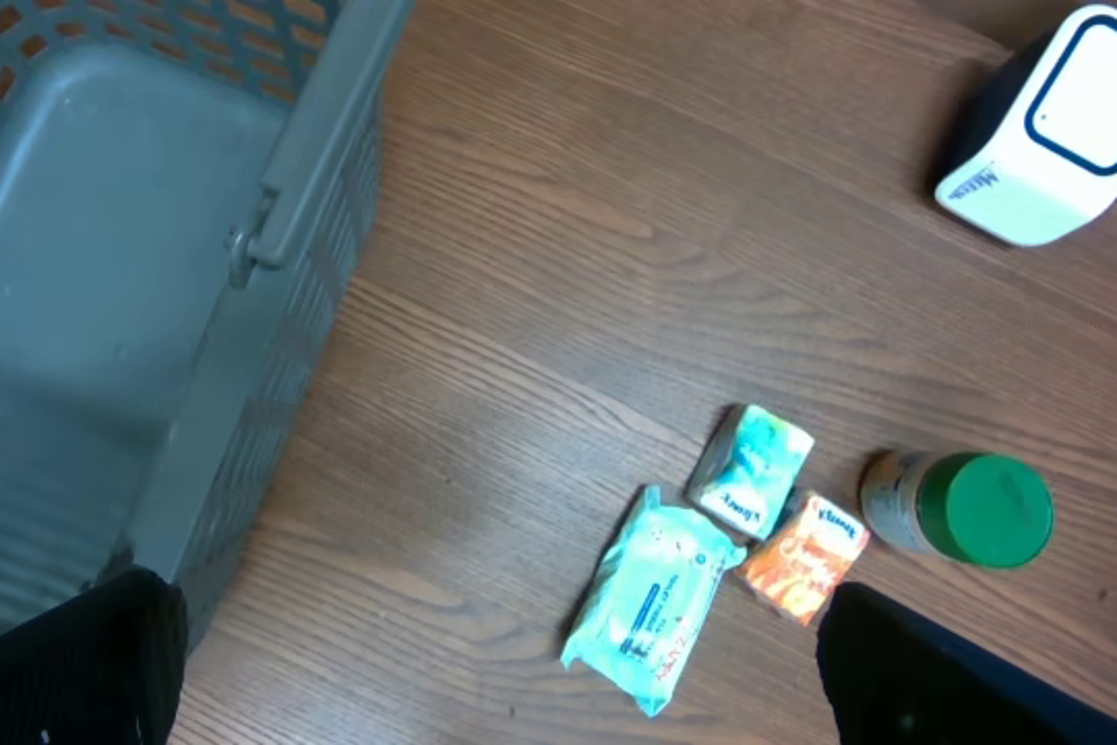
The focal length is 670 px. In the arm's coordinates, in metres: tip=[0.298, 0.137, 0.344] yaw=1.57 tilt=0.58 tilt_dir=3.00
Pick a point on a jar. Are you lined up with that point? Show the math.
Jar: pixel (960, 505)
Going straight down, the gripper lands at: (448, 488)
Error right in the image ≈ 0.291 m
Error up in the image ≈ -0.006 m
Image right, in the arm's axes = (cos(yaw), sin(yaw)) = (cos(1.57), sin(1.57)) = (0.001, 1.000)
Image up, in the arm's axes = (-sin(yaw), cos(yaw)) = (-1.000, 0.001)
Move = error right × image right + error up × image up = 0.291 × (0.001, 1.000) + (-0.006) × (-1.000, 0.001) = (0.006, 0.291) m
Target = tip + move = (0.298, 0.137) + (0.006, 0.291) = (0.304, 0.428) m
Length of the move = √(0.006² + 0.291²) = 0.291 m
Lined up (within 0.02 m)? 0.291 ≥ 0.02, so no
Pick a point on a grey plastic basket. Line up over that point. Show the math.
Grey plastic basket: pixel (106, 154)
Going straight down, the gripper lands at: (448, 488)
Error right in the image ≈ -0.221 m
Error up in the image ≈ 0.210 m
Image right, in the arm's axes = (cos(yaw), sin(yaw)) = (cos(1.57), sin(1.57)) = (0.001, 1.000)
Image up, in the arm's axes = (-sin(yaw), cos(yaw)) = (-1.000, 0.001)
Move = error right × image right + error up × image up = -0.221 × (0.001, 1.000) + 0.210 × (-1.000, 0.001) = (-0.210, -0.221) m
Target = tip + move = (0.298, 0.137) + (-0.210, -0.221) = (0.088, -0.084) m
Length of the move = √((-0.210)² + (-0.221)²) = 0.305 m
Lined up to begin with (within 0.02 m)? 0.305 ≥ 0.02, so no
